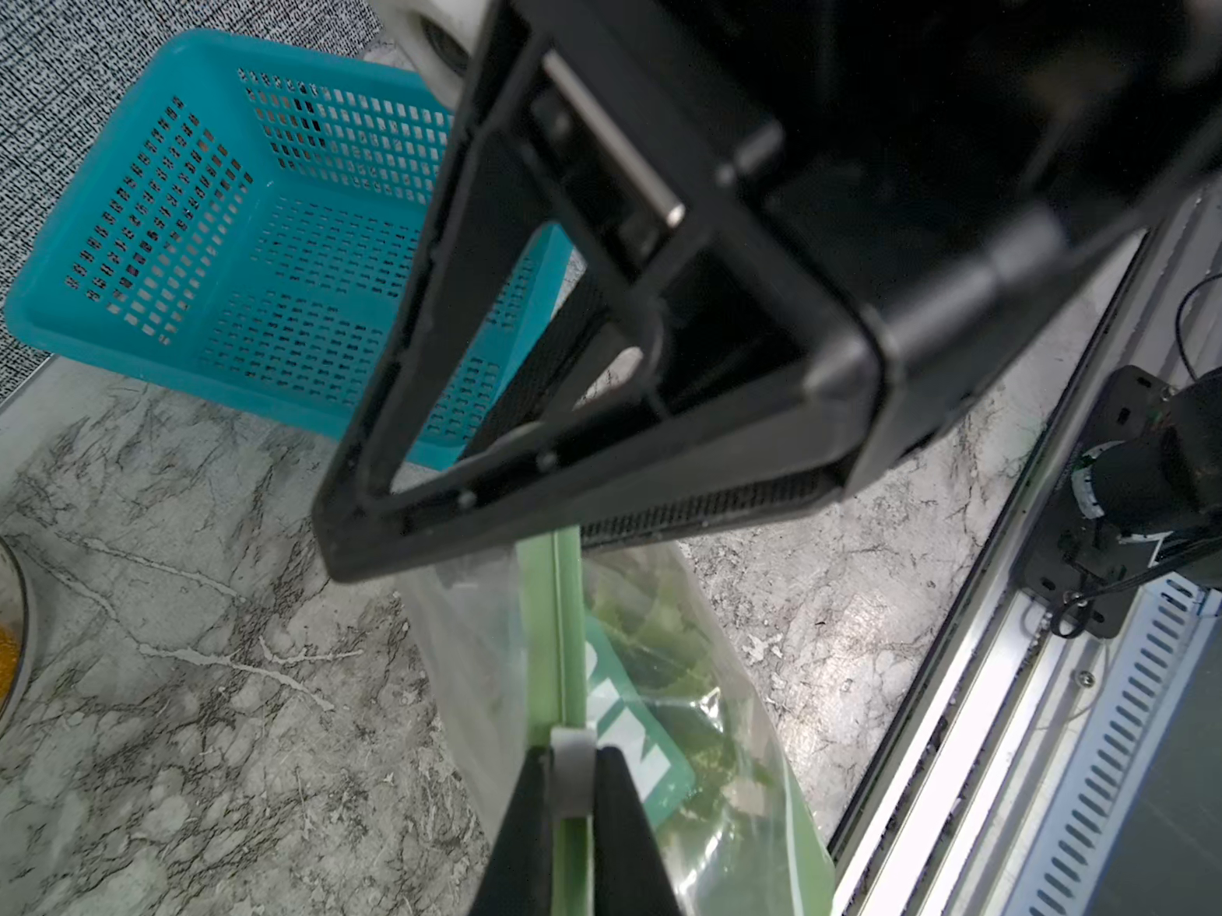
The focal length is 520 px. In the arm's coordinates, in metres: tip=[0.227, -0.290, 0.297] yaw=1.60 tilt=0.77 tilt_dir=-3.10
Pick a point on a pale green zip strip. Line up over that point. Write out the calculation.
Pale green zip strip: at (557, 630)
Where the gripper would land: (563, 770)
Error right in the image ≈ -0.001 m
Error up in the image ≈ 0.022 m
Image right, in the arm's axes = (cos(yaw), sin(yaw)) = (cos(1.60), sin(1.60)) = (-0.029, 1.000)
Image up, in the arm's axes = (-sin(yaw), cos(yaw)) = (-1.000, -0.029)
Move = error right · image right + error up · image up = -0.001 · (-0.029, 1.000) + 0.022 · (-1.000, -0.029) = (-0.022, -0.002) m
Goal = tip + move = (0.227, -0.290) + (-0.022, -0.002) = (0.205, -0.292) m
Length of the move = √((-0.022)² + (-0.002)²) = 0.022 m
Lined up before moving (within 0.02 m)? 0.022 ≥ 0.02, so no
